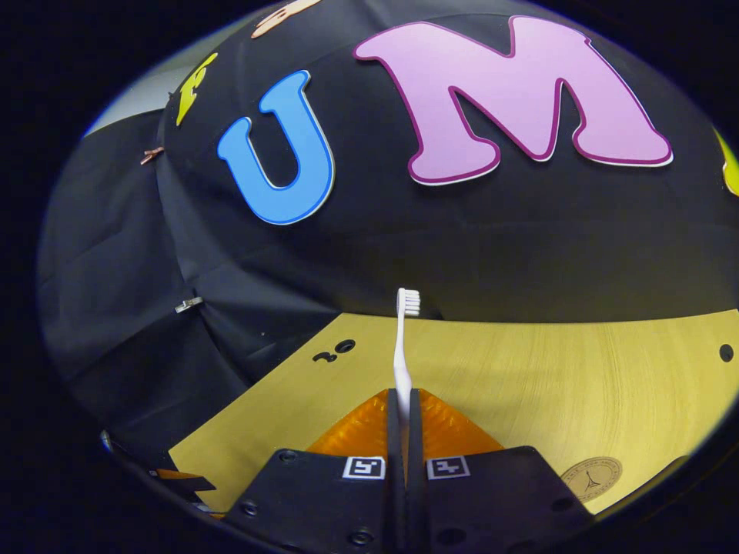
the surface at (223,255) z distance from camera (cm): 70.8
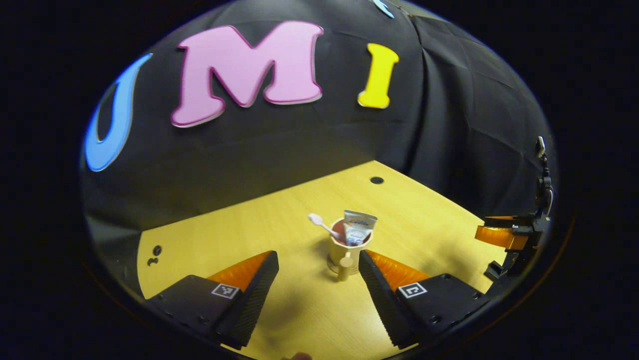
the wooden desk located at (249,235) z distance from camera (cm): 38.1
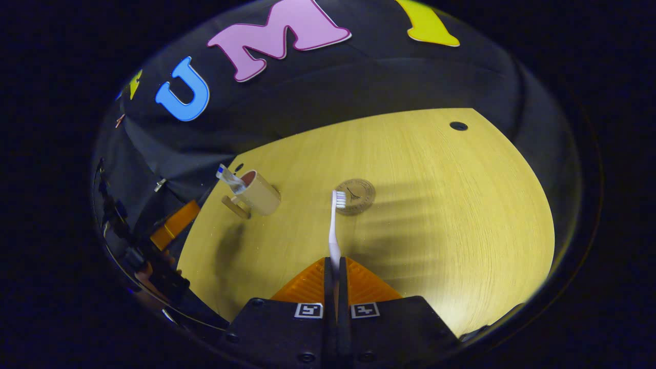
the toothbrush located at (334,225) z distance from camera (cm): 17.3
